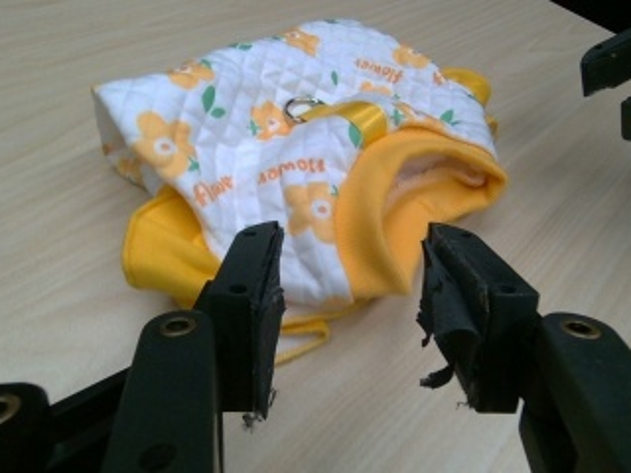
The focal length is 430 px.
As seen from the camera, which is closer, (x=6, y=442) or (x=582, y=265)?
(x=6, y=442)

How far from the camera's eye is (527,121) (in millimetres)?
310

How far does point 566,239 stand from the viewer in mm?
240

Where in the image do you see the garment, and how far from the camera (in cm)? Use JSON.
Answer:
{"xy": [294, 166], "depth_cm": 18.2}

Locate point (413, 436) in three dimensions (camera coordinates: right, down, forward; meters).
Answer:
(0.037, 0.075, 0.159)

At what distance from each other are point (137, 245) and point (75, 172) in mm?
86

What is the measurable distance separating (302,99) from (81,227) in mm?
128

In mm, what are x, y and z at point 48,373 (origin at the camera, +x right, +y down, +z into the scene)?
(-95, 49, 151)

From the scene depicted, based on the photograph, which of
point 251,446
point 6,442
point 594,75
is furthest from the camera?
point 594,75

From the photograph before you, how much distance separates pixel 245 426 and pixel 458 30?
14.93 inches

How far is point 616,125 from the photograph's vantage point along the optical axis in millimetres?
331

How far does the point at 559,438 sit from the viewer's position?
2.63 inches

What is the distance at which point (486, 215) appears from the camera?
0.241m

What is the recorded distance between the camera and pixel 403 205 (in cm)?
20.1

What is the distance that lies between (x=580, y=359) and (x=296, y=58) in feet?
0.713

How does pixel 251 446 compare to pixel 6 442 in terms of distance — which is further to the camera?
pixel 251 446

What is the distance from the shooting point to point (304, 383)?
0.165m

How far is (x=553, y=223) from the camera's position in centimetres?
24.6
